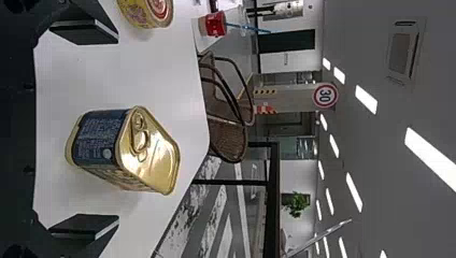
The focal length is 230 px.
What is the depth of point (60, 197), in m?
0.173
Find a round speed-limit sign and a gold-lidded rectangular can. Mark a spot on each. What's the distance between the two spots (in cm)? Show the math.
Round speed-limit sign: pixel (325, 94), depth ≈ 431.7 cm
Gold-lidded rectangular can: pixel (123, 147), depth ≈ 17.7 cm
Offset across the image ≈ 193.7 cm
Depth offset = 431.7 - 17.7 = 414.0 cm
Distance = √(offset across the image² + depth offset²) = √(193.7² + 414.0²) = 457.1 cm
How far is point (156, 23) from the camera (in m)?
0.266
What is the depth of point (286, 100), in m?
6.145
